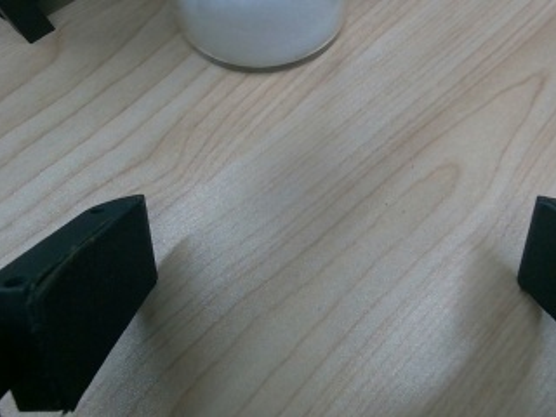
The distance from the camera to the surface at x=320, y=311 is 12.2 centimeters.
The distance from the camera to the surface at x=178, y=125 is 15.5 centimeters.
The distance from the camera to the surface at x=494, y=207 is 13.3 centimeters.
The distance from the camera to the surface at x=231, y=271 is 13.0 centimeters.
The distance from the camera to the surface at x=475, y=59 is 15.9 centimeters.
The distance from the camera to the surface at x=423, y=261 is 12.7 centimeters.
